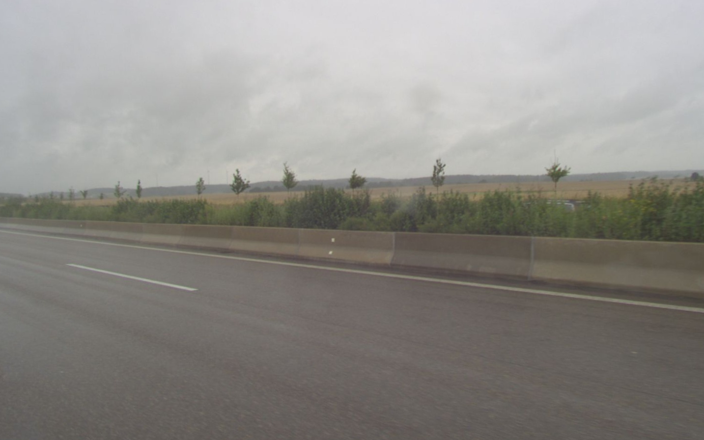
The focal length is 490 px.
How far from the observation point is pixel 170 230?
1976 centimetres

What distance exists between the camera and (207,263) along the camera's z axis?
13568 millimetres

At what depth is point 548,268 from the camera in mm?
9354

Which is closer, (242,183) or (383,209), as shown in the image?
(383,209)

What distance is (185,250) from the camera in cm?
1873

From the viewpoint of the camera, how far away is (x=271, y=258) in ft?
48.7

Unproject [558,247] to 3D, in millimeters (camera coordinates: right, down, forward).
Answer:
(3946, 504, 9303)

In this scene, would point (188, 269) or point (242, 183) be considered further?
point (242, 183)

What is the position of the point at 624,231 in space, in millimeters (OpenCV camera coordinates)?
(4975, 193, 8885)

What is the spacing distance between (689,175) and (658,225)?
987 mm

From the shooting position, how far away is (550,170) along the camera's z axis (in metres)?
35.9

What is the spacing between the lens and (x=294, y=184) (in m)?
54.8

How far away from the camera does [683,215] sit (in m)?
8.39

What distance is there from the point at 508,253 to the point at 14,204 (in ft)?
142

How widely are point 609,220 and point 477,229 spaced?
8.90 feet

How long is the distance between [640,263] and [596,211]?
1346 millimetres

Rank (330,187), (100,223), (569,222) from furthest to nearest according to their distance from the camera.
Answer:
(100,223) → (330,187) → (569,222)

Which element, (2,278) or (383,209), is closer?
(2,278)

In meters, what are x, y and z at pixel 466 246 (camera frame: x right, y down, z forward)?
(2.49, 0.55, 10.63)

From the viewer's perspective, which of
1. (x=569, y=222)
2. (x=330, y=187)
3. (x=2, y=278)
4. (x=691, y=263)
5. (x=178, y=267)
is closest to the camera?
(x=691, y=263)

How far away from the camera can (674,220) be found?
830 centimetres

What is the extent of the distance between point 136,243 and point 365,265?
13.4 metres

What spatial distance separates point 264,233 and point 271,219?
0.90 meters
